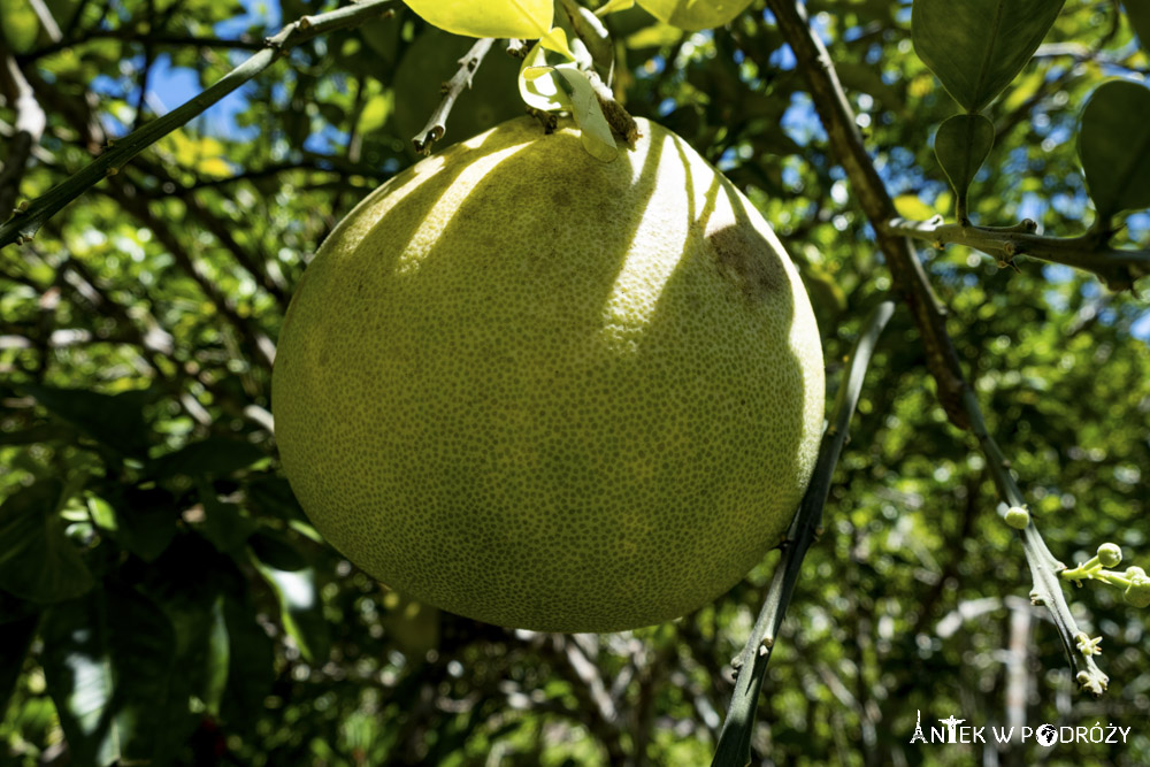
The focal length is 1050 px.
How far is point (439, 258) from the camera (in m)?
0.333
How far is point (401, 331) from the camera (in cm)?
32.9
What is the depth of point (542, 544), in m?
0.329
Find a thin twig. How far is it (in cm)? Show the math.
Position in the image: (1033, 246)
Edge pixels: (886, 223), (1148, 267)
Span in the image = sqrt((1148 - 886)^2 + (267 - 223)^2) = 266 px
Physical span ≈ 7.5 cm
Depth = focal length * physical span / span in the image = 1050 * 7.5 / 266 = 29.6 cm
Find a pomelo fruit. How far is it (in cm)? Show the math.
Position in the image: (553, 384)
Edge pixels: (273, 380), (820, 384)
Span in the image = sqrt((820 - 273)^2 + (384 - 380)^2) = 547 px
Physical span ≈ 17.5 cm
Depth = focal length * physical span / span in the image = 1050 * 17.5 / 547 = 33.6 cm
